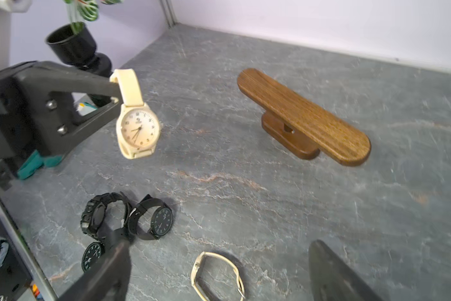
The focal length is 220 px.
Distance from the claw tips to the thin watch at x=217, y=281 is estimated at 10 inches.
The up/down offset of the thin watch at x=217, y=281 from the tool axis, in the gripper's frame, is 9 inches down.
